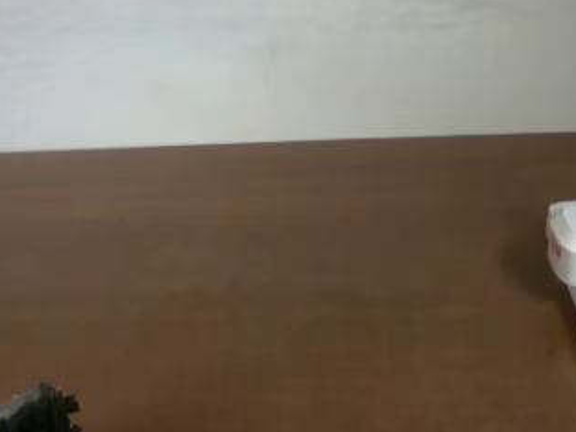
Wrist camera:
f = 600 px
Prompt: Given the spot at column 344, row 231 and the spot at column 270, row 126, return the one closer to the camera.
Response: The spot at column 344, row 231.

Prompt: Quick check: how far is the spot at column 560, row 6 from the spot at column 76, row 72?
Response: 0.480m.

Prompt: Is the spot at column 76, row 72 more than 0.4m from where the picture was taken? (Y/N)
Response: Y.

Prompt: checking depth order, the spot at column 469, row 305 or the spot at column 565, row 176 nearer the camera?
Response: The spot at column 469, row 305.

